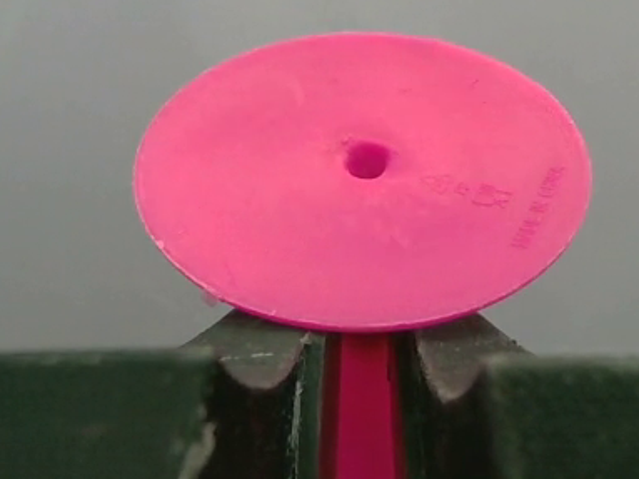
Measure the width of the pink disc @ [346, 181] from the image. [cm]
7.3 cm.
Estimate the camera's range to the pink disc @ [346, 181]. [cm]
10.6 cm.
